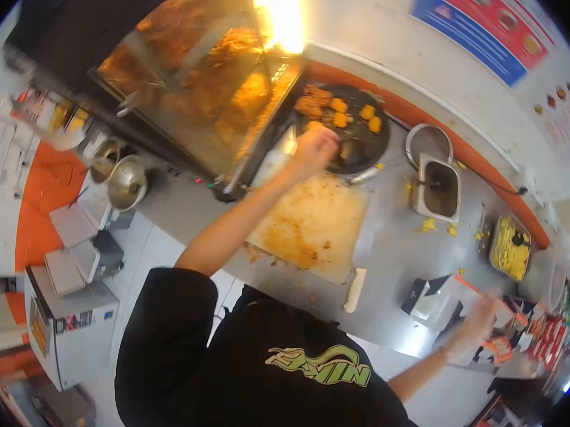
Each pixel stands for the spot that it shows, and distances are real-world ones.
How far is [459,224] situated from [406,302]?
1.069ft

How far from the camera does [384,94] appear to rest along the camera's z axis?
558 mm

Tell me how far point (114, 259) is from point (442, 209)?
2042mm

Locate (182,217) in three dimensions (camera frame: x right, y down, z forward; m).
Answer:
(-0.342, 0.011, 0.678)

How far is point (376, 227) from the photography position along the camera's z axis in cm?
58.1

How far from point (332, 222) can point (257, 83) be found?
0.42 metres

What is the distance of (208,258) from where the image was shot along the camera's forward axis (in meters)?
0.35

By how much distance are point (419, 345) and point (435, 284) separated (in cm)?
26.8

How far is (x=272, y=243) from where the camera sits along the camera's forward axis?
60.0cm

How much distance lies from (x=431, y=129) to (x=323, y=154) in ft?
1.51

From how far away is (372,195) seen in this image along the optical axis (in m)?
0.59

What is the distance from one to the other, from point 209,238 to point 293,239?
0.28 m

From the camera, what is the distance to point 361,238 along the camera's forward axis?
57.9cm

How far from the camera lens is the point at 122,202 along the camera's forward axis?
602 millimetres

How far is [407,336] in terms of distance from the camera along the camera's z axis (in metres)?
0.54

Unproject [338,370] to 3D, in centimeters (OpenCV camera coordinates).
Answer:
(7.5, 21.1, 23.3)

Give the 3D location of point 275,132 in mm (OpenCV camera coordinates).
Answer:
(-27, -241, 622)

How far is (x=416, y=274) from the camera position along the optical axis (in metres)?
0.57
